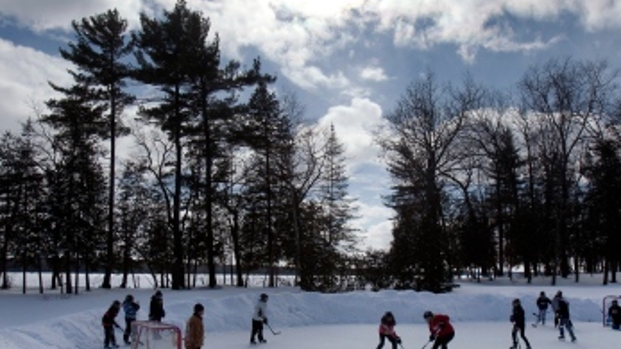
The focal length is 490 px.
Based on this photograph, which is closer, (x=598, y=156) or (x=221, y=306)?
(x=221, y=306)

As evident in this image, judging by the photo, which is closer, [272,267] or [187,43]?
[187,43]

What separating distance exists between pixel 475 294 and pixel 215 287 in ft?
47.9

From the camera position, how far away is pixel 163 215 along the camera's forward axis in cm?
3875

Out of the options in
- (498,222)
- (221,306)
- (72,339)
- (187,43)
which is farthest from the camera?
(498,222)

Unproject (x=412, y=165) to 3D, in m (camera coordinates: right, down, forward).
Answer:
(7.68, -0.60, 37.16)

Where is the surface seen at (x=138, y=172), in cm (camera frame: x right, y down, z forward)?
(-1181, -3, 3450)

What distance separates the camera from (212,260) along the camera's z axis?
28.4 m

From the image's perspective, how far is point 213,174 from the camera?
3135 centimetres

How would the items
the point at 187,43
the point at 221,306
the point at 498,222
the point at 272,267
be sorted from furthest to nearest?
1. the point at 498,222
2. the point at 272,267
3. the point at 187,43
4. the point at 221,306

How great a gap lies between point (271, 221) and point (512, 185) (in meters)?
25.4

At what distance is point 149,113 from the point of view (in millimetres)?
27995

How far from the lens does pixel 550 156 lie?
38.6 metres

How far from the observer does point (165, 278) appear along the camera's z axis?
1718 inches

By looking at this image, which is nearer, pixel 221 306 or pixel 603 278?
pixel 221 306

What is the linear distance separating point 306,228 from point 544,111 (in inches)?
829

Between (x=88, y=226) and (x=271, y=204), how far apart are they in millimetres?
11226

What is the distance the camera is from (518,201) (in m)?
46.8

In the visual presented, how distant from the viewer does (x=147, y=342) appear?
11.1m

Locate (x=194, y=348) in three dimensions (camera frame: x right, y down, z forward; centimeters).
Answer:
(-260, 390, 1081)

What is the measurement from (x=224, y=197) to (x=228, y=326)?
14371mm

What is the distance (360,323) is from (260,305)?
8754 mm

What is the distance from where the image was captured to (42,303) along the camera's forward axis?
2271 centimetres
